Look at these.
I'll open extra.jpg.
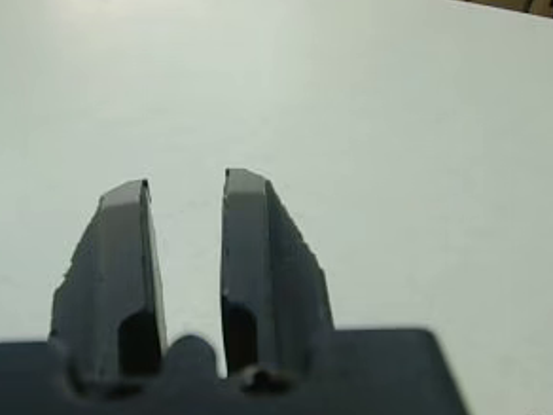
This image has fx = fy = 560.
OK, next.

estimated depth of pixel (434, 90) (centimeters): 39
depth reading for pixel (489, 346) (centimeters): 22
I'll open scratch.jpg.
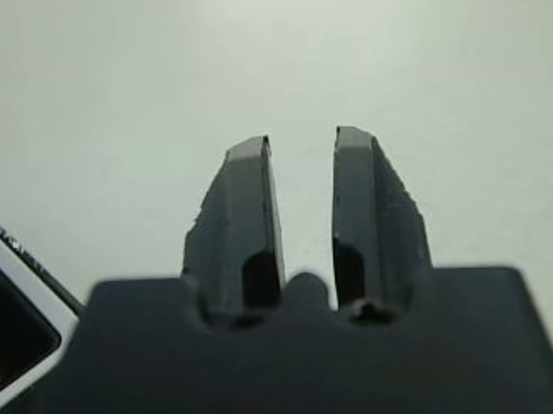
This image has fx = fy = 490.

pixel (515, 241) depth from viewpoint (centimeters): 21
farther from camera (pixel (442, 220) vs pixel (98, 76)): pixel (98, 76)
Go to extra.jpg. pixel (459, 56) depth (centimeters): 44
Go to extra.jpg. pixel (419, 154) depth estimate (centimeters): 32
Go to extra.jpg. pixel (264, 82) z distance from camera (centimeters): 39
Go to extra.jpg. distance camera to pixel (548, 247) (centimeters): 27
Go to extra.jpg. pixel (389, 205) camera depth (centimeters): 28
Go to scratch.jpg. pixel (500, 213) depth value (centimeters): 22
